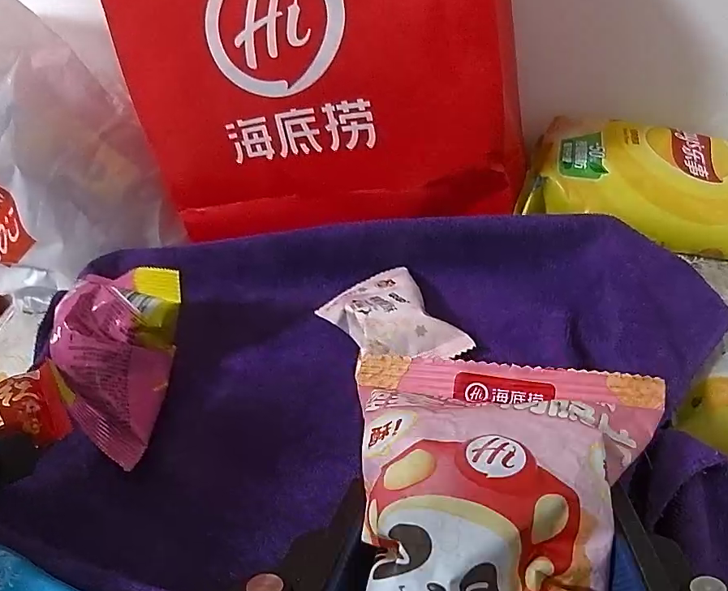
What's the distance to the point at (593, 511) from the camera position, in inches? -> 3.1 inches
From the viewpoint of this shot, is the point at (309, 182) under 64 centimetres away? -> yes
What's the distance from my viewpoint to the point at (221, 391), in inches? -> 9.5 inches
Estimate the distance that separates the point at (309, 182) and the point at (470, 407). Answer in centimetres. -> 20.6 centimetres
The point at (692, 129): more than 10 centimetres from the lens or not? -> yes
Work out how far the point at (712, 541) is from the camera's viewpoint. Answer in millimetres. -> 98 millimetres
